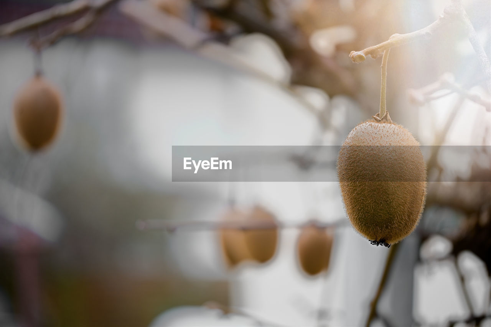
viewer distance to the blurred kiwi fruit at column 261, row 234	0.699 meters
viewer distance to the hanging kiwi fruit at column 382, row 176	0.387 meters
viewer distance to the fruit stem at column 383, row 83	0.364 meters
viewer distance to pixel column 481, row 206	0.602 meters
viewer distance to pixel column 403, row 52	0.543 meters
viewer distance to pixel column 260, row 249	0.709 meters
